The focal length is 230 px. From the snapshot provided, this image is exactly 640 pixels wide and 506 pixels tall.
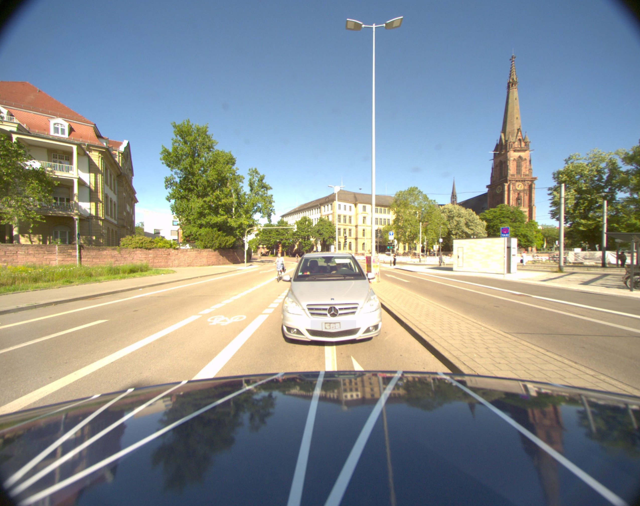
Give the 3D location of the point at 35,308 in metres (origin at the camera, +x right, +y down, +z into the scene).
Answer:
(-9.35, 1.81, 7.63)

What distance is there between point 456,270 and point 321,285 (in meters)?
19.3

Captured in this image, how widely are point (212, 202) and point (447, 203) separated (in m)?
65.3

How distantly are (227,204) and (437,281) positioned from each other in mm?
28293

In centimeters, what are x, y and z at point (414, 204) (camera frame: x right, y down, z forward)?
(2621, -1334, 6335)

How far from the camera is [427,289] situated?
1037 centimetres

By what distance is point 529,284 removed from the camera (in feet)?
39.8

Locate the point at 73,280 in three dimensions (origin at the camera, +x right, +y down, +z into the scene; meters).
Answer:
(-13.74, 1.51, 12.95)

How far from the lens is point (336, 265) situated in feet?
17.4

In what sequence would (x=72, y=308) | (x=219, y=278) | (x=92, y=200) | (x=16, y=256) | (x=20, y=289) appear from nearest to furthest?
(x=72, y=308) < (x=20, y=289) < (x=219, y=278) < (x=16, y=256) < (x=92, y=200)

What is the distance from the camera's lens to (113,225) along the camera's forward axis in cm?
3630

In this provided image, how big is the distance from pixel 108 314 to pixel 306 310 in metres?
7.24

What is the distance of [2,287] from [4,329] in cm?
753

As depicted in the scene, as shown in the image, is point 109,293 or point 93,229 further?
point 93,229

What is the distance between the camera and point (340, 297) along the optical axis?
3.96 metres

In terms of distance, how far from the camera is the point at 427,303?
748 cm

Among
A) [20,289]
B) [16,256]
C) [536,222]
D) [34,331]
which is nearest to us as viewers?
[34,331]

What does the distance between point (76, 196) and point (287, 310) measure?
37002mm

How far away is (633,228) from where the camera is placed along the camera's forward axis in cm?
3566

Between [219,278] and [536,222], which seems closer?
[219,278]

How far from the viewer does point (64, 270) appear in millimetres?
13257

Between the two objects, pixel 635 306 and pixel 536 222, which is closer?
pixel 635 306

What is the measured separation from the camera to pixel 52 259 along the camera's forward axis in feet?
63.8
